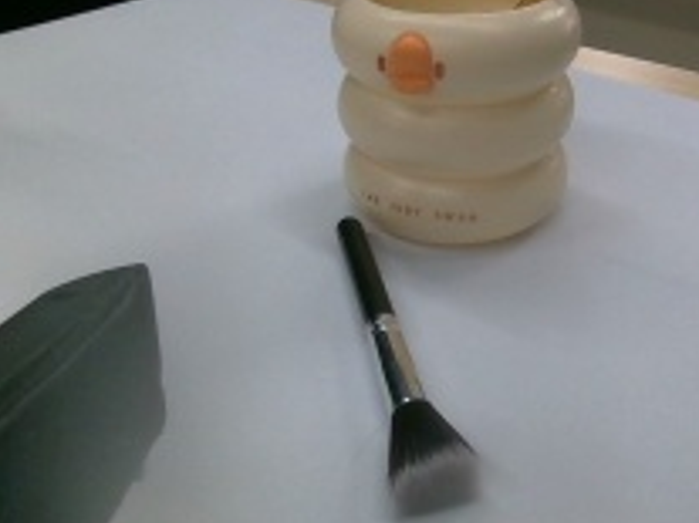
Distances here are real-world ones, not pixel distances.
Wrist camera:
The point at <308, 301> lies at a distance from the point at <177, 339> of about 2.0in.
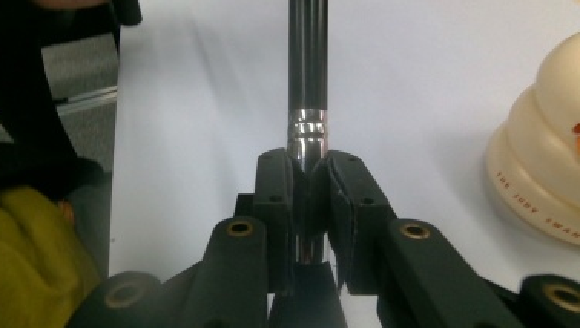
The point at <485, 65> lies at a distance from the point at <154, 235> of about 12.9in.
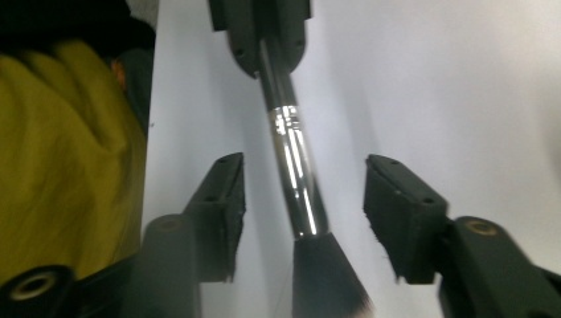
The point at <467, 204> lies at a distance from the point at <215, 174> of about 5.9in.
